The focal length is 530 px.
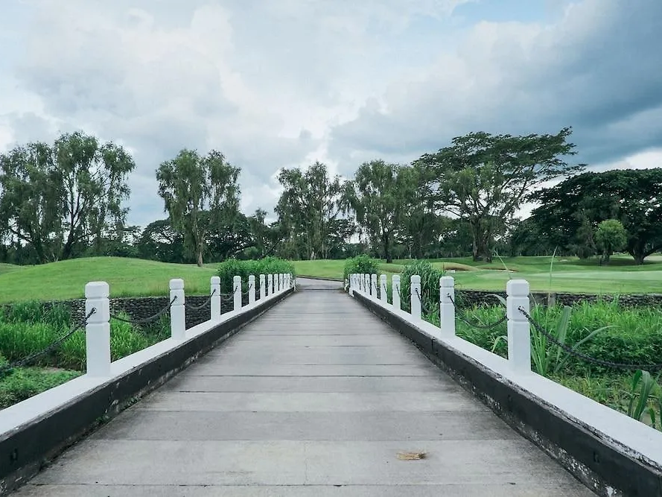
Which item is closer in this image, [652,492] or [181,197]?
[652,492]

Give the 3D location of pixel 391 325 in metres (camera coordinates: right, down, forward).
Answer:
(1.40, 1.79, 12.39)

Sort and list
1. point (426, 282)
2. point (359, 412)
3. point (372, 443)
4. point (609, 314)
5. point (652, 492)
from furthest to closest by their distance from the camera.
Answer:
1. point (426, 282)
2. point (609, 314)
3. point (359, 412)
4. point (372, 443)
5. point (652, 492)

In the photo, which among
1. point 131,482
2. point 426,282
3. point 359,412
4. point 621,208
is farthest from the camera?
point 621,208

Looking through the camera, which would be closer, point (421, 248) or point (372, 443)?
point (372, 443)

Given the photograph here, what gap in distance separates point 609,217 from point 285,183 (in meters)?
34.7

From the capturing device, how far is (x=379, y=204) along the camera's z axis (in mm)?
54465

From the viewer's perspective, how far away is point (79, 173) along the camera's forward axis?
154ft

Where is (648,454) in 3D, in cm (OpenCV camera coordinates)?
(175, 113, 296)

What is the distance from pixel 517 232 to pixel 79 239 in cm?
4795

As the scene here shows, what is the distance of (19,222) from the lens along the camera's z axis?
162 feet

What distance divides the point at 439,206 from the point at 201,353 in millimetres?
50772

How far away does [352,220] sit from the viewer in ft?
213

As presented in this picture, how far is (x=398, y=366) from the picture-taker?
734cm

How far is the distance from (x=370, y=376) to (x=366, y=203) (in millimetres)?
50707

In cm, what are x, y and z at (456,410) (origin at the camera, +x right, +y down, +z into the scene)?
(119, 154, 504)

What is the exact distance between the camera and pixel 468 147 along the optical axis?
58658 mm

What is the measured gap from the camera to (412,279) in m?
10.7

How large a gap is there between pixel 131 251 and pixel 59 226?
101 ft

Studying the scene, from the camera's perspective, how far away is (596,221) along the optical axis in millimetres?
51128

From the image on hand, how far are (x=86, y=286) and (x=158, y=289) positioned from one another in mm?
22046

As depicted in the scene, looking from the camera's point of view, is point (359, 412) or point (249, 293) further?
point (249, 293)

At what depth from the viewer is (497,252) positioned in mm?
79813
